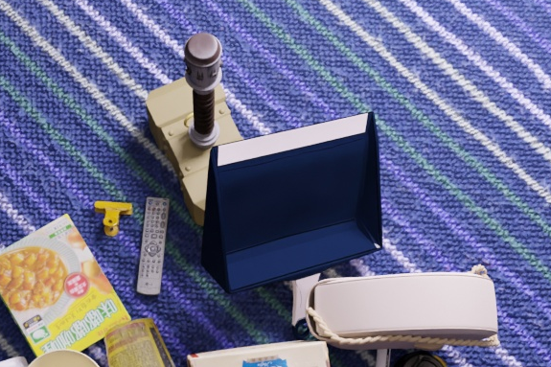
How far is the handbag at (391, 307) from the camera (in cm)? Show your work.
Edge pixels: (306, 318), (496, 305)
Actual span ≈ 22.4 cm
Span in the image = √((496 - 306)² + (318 - 305)²) = 190 px
Focal length ≈ 880 px
Distance from the camera = focal length × actual span / span in the image = 880 × 22.4 / 190 = 103.7 cm
